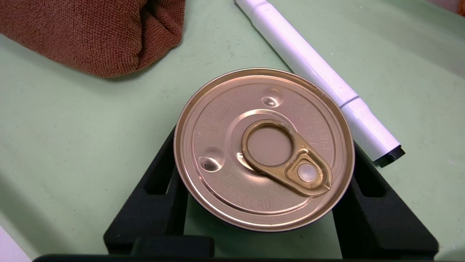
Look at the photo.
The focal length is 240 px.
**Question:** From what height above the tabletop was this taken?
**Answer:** 11.7 centimeters.

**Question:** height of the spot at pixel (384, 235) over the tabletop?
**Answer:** 4.7 centimeters.

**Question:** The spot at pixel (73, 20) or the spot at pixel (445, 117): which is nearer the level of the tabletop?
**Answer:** The spot at pixel (445, 117).

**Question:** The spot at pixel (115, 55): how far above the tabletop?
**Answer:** 2.4 centimeters.

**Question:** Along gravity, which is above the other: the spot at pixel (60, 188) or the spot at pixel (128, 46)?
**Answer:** The spot at pixel (128, 46).

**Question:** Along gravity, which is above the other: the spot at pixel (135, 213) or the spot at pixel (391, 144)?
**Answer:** The spot at pixel (135, 213).

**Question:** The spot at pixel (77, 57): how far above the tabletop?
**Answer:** 2.3 centimeters.

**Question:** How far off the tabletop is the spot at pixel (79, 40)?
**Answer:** 3.0 centimeters.

